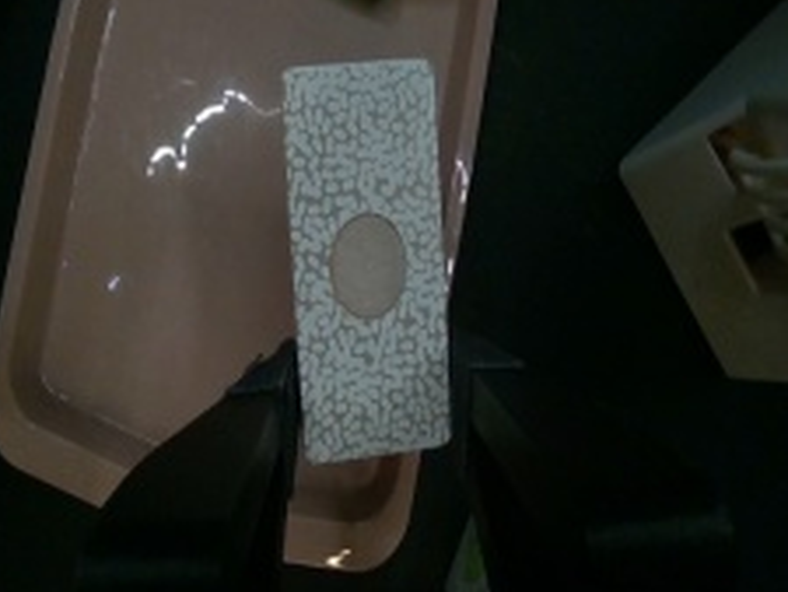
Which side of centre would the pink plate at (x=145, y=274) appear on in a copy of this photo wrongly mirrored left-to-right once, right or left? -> right
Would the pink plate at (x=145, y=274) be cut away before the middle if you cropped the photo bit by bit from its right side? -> no
